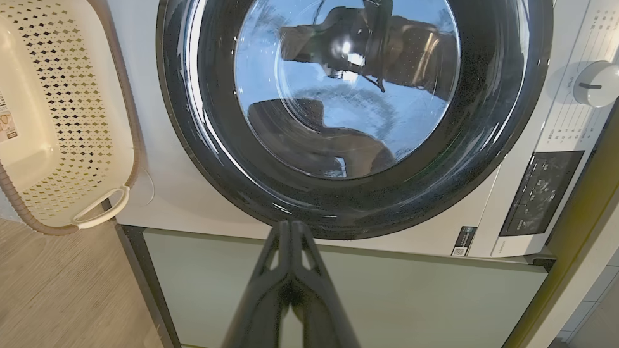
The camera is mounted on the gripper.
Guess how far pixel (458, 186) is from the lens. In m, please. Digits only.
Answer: 0.446
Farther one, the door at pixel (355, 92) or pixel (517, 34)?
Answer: door at pixel (355, 92)
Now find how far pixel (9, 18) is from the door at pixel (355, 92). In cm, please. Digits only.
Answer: 49.6
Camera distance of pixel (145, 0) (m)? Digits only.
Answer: 0.415
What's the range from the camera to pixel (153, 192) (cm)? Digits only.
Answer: 57.3
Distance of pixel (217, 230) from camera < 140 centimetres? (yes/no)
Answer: Yes
